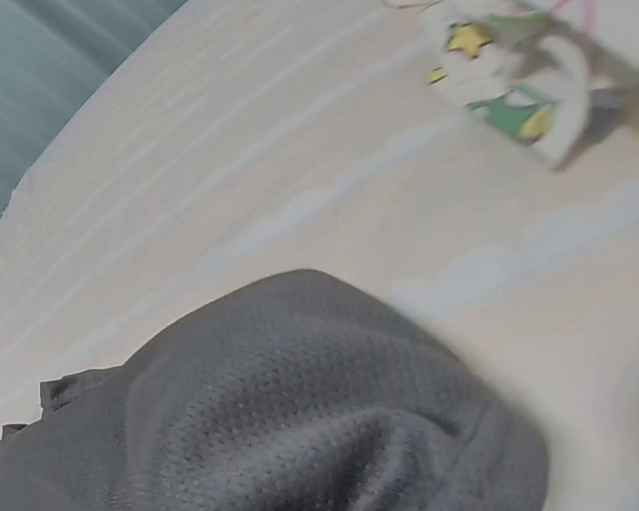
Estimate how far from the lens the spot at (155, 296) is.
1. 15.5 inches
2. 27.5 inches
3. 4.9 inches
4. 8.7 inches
4
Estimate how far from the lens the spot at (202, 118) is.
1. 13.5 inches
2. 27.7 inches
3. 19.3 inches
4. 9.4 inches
1
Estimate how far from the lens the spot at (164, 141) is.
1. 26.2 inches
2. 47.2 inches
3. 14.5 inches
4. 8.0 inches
3
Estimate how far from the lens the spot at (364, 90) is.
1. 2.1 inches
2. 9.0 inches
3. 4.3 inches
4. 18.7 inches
2
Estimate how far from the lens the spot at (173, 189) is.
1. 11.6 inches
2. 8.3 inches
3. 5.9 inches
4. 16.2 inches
1
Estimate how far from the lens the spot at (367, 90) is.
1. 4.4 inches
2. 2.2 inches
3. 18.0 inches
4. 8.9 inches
4
